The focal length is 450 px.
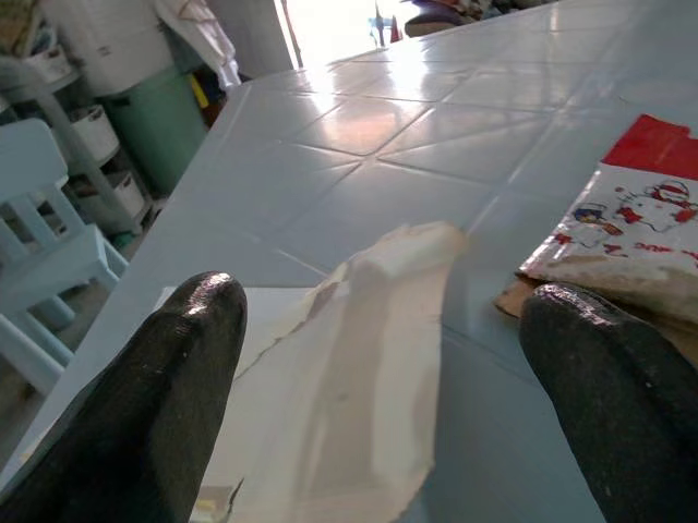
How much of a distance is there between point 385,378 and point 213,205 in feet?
0.731

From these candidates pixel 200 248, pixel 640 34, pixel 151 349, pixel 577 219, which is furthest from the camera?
pixel 640 34

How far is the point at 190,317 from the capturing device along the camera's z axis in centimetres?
7.6

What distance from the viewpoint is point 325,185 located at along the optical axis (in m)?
0.316

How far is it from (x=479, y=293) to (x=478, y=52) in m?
0.400

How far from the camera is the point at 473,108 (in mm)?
374

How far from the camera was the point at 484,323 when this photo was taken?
0.581ft

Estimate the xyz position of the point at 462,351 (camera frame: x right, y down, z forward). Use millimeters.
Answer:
(41, 34, 167)

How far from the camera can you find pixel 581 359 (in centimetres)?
7.9

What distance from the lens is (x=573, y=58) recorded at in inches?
16.43

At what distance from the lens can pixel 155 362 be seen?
6.7 centimetres

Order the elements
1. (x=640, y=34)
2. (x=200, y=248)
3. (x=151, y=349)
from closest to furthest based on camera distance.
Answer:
(x=151, y=349) → (x=200, y=248) → (x=640, y=34)

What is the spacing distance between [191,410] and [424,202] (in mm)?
219

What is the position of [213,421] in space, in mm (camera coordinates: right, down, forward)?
(-26, 30, 82)

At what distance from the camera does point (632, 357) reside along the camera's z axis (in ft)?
0.229

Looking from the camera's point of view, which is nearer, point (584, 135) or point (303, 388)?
point (303, 388)

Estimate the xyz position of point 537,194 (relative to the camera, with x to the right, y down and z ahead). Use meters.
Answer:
(0.104, -0.038, 0.251)

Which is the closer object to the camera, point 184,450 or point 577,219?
point 184,450

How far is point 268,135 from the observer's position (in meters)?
0.429

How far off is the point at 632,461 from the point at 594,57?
1.448 ft

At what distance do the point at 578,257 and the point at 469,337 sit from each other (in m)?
0.057

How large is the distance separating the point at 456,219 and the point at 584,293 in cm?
16.0

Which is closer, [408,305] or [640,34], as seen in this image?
[408,305]
